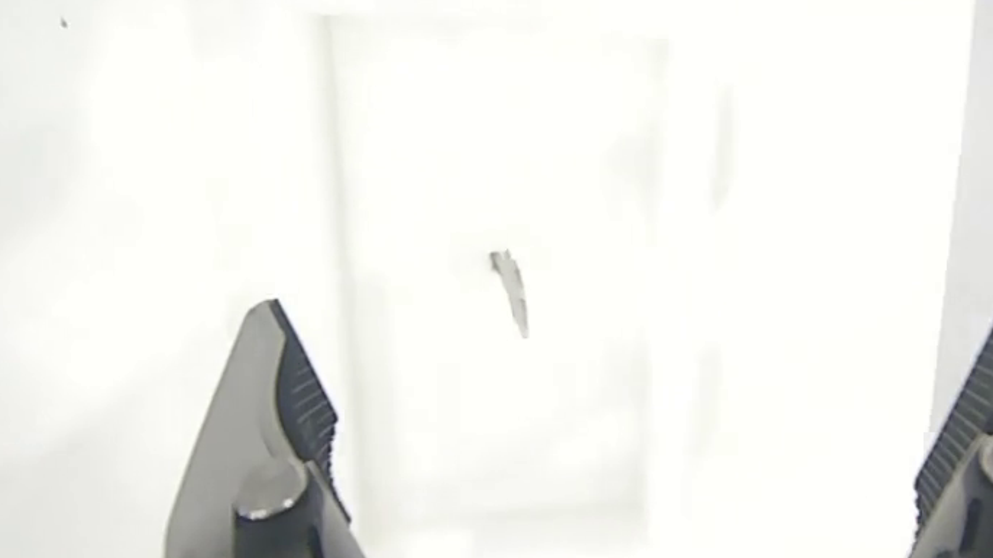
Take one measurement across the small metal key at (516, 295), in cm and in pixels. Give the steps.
Physical size ≈ 3.4 cm
Endpoints: (498, 250), (529, 325)
Apparent size = √((529 - 498)² + (325 - 250)²) = 81 px
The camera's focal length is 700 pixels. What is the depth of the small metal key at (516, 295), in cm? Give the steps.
Distance = focal length × physical size / apparent size = 700 × 3.4 / 81 = 29.4 cm
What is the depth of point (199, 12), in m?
0.241
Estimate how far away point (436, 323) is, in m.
0.285
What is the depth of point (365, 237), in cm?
27.3
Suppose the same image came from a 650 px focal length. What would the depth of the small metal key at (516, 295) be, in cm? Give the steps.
Distance = focal length × physical size / apparent size = 650 × 3.4 / 81 = 27.3 cm
